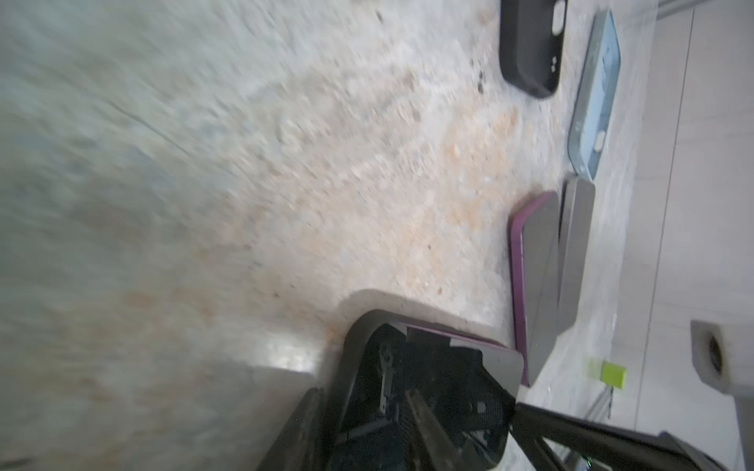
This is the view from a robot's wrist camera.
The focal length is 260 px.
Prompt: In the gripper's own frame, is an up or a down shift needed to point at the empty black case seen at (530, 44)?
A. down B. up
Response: B

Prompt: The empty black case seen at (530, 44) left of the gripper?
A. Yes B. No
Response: B

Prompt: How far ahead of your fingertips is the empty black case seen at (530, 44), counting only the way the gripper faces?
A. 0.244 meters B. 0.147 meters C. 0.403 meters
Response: B

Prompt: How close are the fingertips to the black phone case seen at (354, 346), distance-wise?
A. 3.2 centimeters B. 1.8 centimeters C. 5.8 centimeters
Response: B

